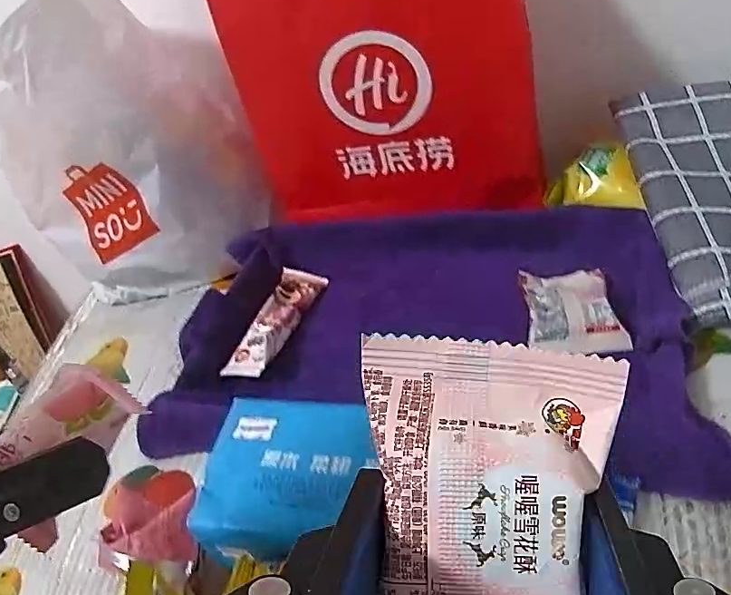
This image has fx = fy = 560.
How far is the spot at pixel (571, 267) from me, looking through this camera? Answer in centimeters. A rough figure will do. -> Roughly 40 cm.
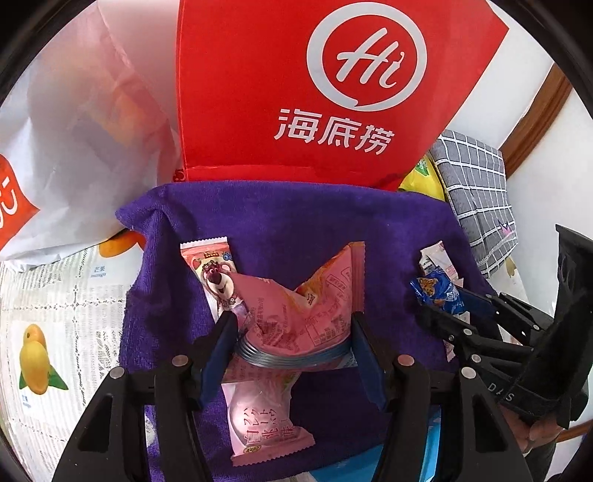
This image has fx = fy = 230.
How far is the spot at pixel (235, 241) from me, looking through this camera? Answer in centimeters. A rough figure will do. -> Roughly 18 cm.
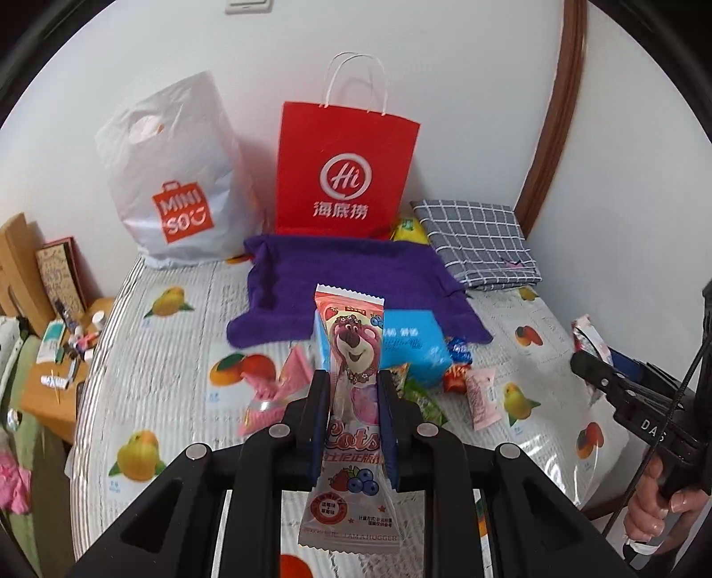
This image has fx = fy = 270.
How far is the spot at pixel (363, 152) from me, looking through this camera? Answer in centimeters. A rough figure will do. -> Roughly 39 cm.
